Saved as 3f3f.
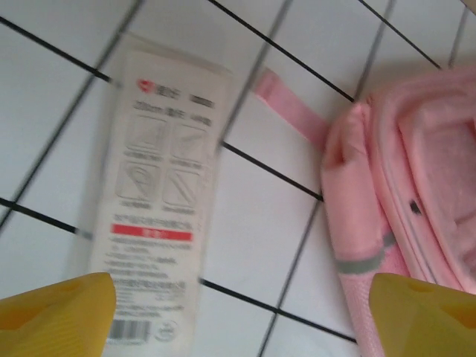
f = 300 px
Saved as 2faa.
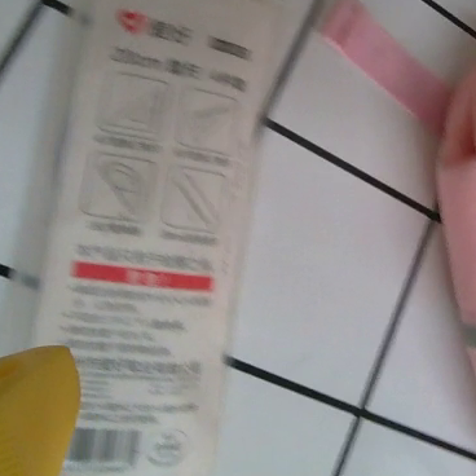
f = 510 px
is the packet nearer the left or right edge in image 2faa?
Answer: left
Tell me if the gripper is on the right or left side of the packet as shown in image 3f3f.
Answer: right
